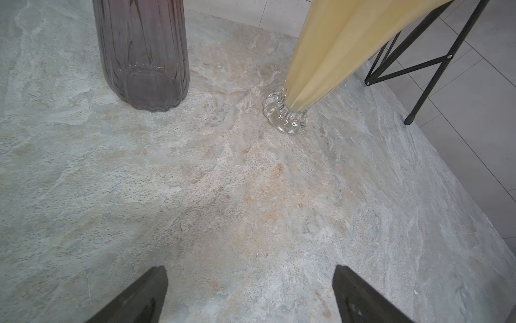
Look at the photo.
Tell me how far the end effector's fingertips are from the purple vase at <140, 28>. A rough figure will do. About 0.23 m.
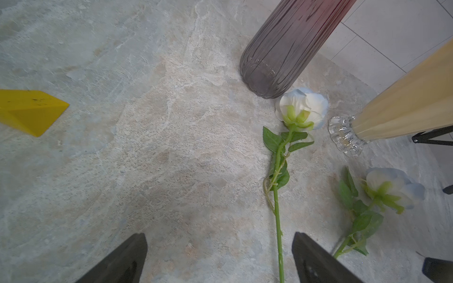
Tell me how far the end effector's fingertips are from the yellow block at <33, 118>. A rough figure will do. About 0.18 m.
